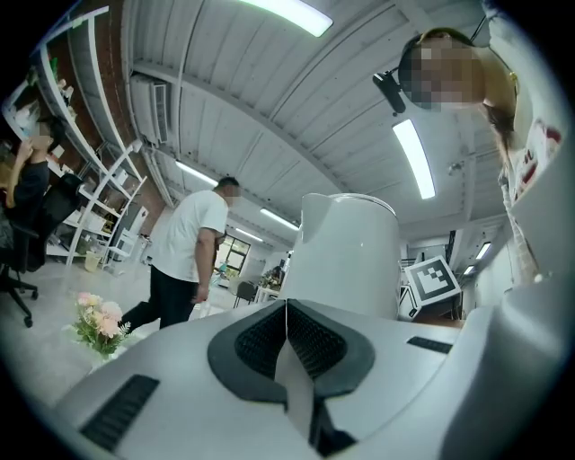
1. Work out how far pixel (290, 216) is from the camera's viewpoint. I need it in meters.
Around 4.02 metres.
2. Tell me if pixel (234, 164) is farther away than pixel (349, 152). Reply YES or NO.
YES.
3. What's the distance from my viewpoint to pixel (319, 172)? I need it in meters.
Around 2.04 metres.
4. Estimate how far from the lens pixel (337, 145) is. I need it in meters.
Around 1.75 metres.
